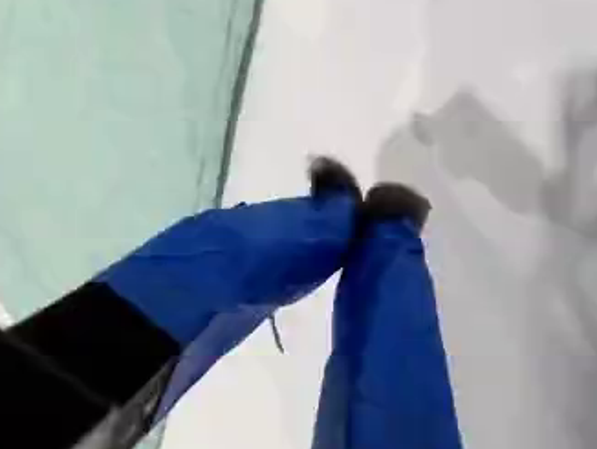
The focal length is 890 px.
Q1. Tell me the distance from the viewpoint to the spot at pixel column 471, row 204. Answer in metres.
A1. 0.173 metres

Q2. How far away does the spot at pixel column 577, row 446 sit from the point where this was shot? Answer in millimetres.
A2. 167 millimetres

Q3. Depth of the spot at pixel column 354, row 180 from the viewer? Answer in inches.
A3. 7.6 inches

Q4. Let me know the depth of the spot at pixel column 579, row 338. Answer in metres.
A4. 0.162 metres

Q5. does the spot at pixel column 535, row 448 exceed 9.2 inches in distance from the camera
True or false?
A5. false

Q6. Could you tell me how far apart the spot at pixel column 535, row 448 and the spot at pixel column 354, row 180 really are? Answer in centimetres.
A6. 6.7 centimetres

